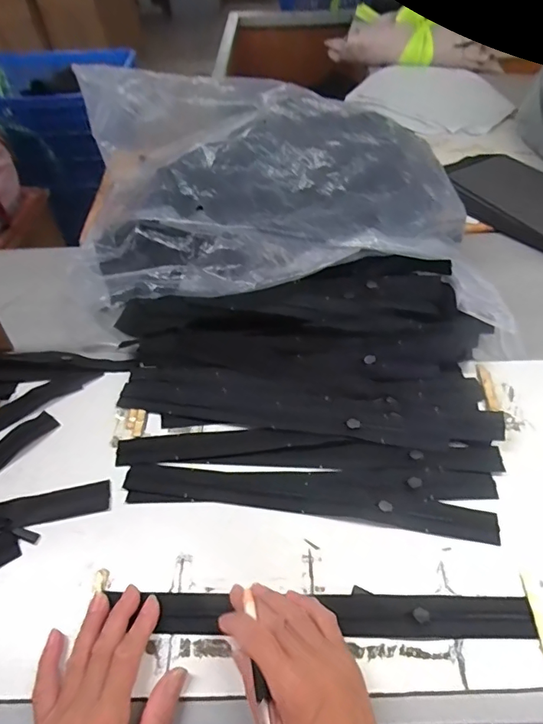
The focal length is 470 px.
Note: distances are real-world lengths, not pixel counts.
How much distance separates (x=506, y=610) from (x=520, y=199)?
0.725m

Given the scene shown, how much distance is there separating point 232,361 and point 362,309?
0.162 m

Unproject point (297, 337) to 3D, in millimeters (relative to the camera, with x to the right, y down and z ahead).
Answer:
(30, -28, 532)

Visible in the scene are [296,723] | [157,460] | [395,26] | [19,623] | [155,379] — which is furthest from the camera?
[395,26]

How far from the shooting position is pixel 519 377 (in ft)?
1.748

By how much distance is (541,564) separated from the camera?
1.327 feet

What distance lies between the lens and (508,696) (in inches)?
13.78

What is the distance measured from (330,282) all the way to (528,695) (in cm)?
42.7

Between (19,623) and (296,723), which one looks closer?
(296,723)

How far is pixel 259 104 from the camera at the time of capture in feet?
2.014

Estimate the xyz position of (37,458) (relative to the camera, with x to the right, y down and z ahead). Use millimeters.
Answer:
(-245, 101, 490)

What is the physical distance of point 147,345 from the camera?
55.5cm

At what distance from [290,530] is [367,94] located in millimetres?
991

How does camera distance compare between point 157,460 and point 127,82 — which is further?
point 127,82

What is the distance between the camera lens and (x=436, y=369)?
1.748 ft

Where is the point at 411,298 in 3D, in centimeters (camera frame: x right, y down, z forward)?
(16.6, -7.6, 55.7)

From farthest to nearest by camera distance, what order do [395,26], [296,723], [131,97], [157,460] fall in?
[395,26]
[131,97]
[157,460]
[296,723]

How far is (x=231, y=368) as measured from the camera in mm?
531

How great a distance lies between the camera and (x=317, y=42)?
1.473m

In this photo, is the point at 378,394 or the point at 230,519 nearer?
the point at 230,519

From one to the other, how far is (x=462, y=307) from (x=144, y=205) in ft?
1.298

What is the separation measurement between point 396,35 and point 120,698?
133.3 centimetres

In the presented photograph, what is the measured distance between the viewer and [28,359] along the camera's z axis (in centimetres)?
56.2
